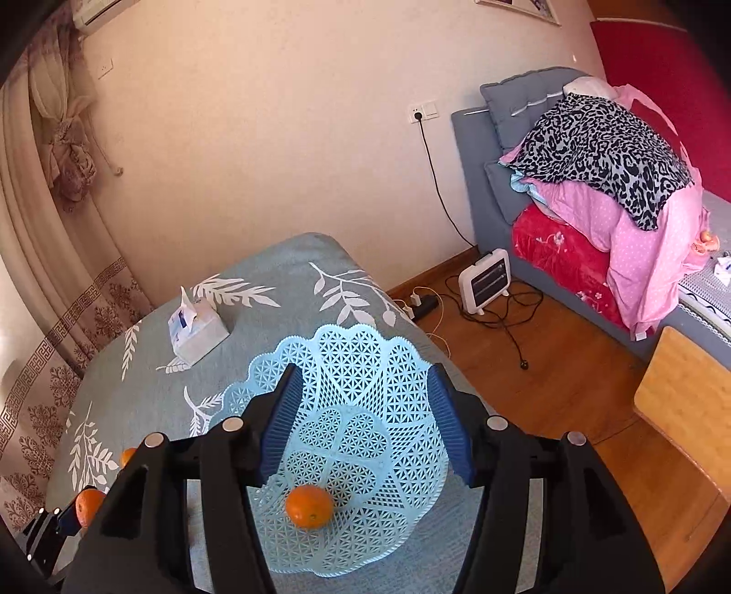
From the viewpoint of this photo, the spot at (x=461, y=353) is 112.9cm away.
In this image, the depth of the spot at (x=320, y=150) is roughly 106.5cm.
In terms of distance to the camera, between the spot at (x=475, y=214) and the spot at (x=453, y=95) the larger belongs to the spot at (x=475, y=214).
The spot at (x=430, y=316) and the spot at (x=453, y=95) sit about 117.6cm from each other.
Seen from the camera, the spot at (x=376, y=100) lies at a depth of 103.3cm.
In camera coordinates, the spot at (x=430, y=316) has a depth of 136.0cm.
